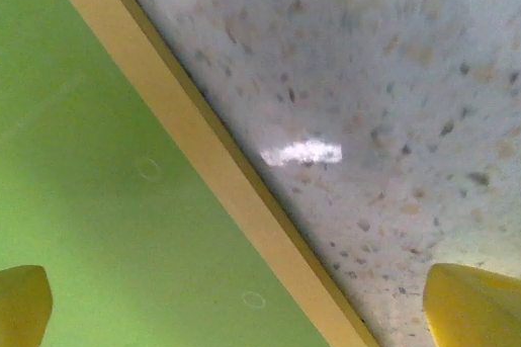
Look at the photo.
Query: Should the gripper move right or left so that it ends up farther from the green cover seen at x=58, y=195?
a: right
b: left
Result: a
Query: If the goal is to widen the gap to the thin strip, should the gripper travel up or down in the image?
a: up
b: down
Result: b
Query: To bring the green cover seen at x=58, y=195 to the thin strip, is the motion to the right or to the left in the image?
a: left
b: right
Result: b
